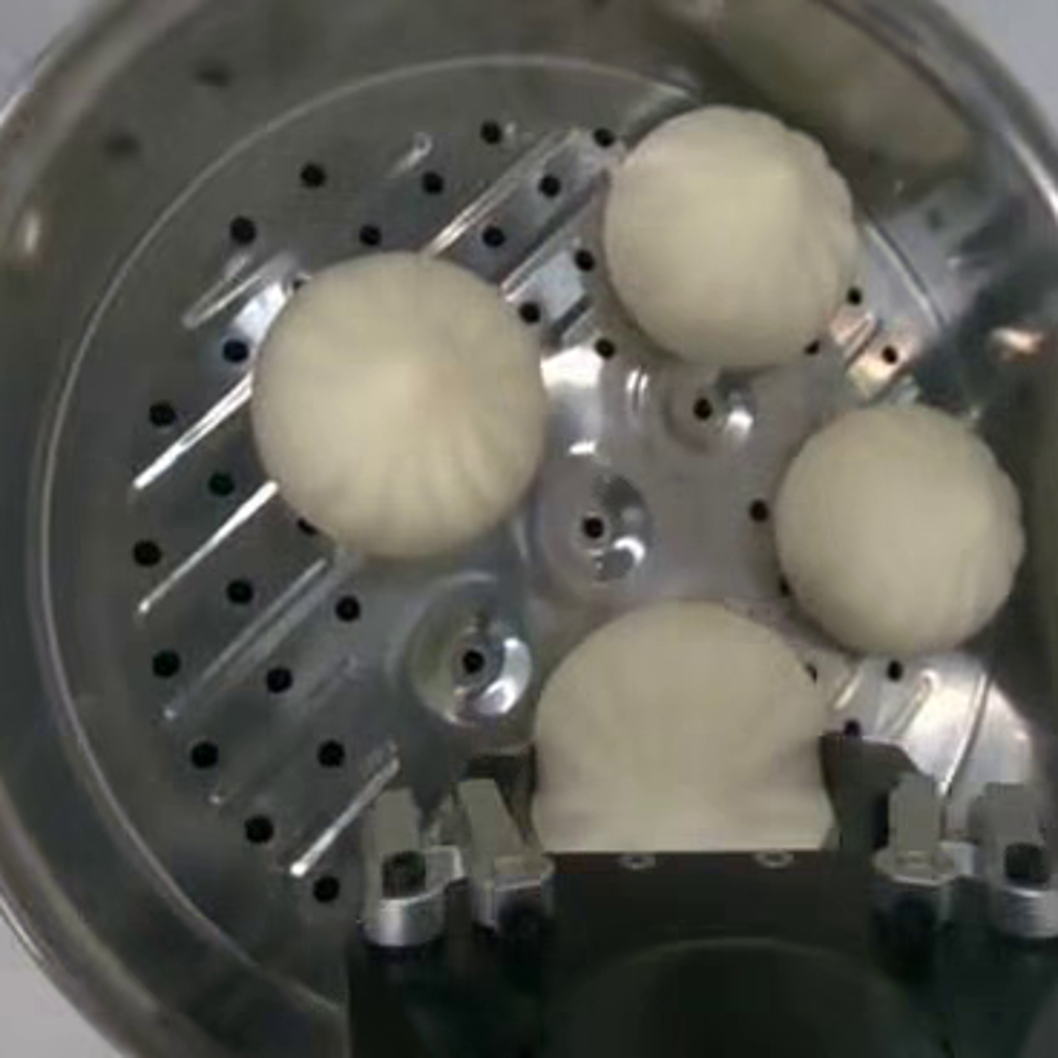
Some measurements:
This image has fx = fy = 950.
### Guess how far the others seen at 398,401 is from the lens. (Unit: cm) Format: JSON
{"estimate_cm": 21.2}

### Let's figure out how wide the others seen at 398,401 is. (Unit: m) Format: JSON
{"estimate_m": 0.071}

